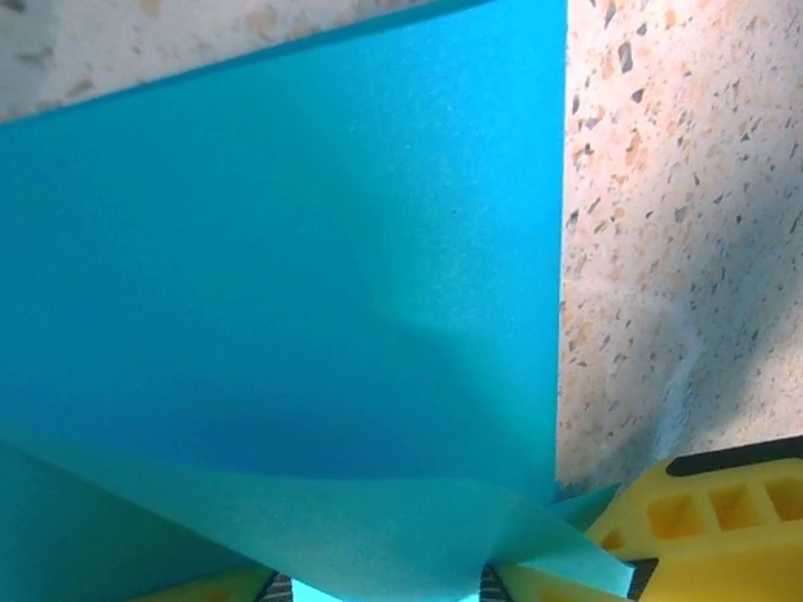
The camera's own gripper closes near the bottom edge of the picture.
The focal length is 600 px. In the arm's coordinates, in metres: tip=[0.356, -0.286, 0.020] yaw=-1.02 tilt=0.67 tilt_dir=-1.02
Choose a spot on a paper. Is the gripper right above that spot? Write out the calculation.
Paper: pixel (266, 278)
Where the gripper would land: (381, 590)
Error right in the picture ~ -0.010 m
Error up in the picture ~ 0.051 m
Picture right, in the arm's axes = (cos(yaw), sin(yaw)) = (cos(-1.02), sin(-1.02)) = (0.523, -0.852)
Picture up, in the arm's axes = (-sin(yaw), cos(yaw)) = (0.852, 0.523)
Move = error right * picture right + error up * picture up = -0.010 * (0.523, -0.852) + 0.051 * (0.852, 0.523) = (0.038, 0.035) m
New position = tip + move = (0.356, -0.286) + (0.038, 0.035) = (0.394, -0.251) m
Distance to move = sqrt(0.038**2 + 0.035**2) = 0.052 m
Lined up (within 0.02 m)? 0.052 >= 0.02, so no
